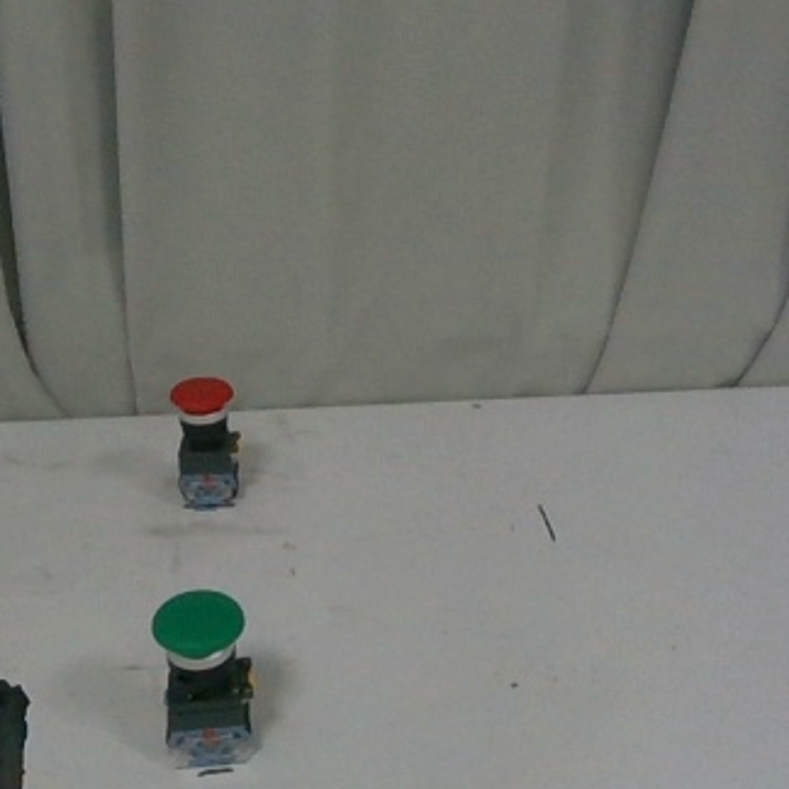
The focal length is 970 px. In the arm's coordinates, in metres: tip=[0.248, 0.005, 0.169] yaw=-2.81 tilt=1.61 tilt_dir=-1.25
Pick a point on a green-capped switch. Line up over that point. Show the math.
Green-capped switch: at (200, 683)
Where the gripper would land: below the picture
Gap right in the picture ~ -0.057 m
Gap up in the picture ~ 0.241 m
Picture right, in the arm's axes = (cos(yaw), sin(yaw)) = (cos(-2.81), sin(-2.81)) = (-0.946, -0.326)
Picture up, in the arm's axes = (-sin(yaw), cos(yaw)) = (0.326, -0.946)
Move = gap right * picture right + gap up * picture up = -0.057 * (-0.946, -0.326) + 0.241 * (0.326, -0.946) = (0.132, -0.209) m
Target = tip + move = (0.248, 0.005) + (0.132, -0.209) = (0.380, -0.204) m
Distance to move = sqrt(0.132**2 + (-0.209)**2) = 0.247 m
Lined up before moving (within 0.02 m)? 0.247 >= 0.02, so no
